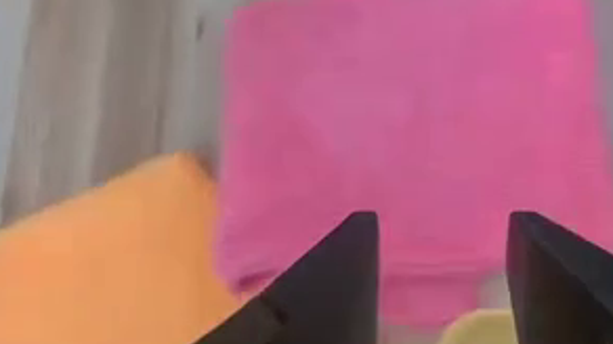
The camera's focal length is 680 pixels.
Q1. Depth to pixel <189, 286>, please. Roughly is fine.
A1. 0.32 meters

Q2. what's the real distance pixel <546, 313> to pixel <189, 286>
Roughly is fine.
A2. 0.26 meters

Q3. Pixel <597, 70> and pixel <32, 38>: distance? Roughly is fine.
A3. 0.29 meters

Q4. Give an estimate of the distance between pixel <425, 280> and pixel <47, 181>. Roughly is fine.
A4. 0.19 meters

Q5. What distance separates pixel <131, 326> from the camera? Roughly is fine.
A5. 0.33 meters

